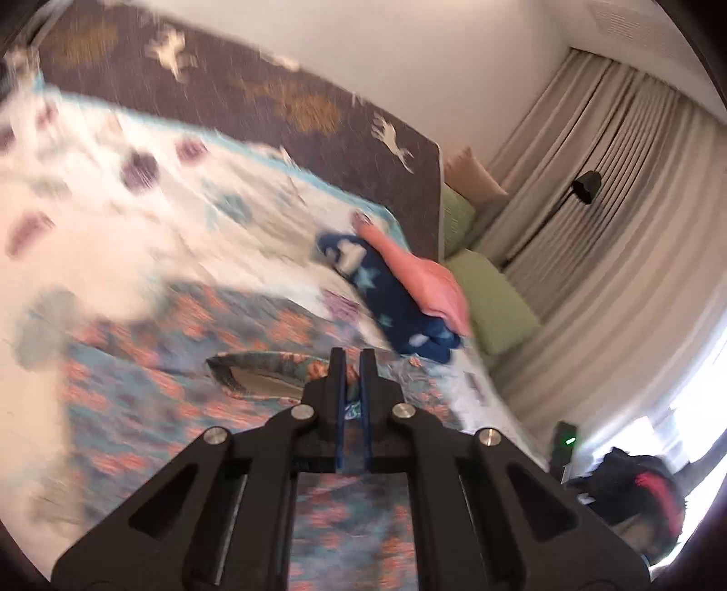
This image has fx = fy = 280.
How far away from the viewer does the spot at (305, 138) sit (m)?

Roughly 0.835 m.

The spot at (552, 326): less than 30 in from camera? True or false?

False.

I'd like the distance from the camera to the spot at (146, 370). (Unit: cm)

Roughly 20.0 cm.

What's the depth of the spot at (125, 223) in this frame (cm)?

Roughly 32.5 cm.

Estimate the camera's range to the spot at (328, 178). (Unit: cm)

Roughly 87.5 cm.

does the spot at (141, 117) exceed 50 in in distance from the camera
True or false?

False.

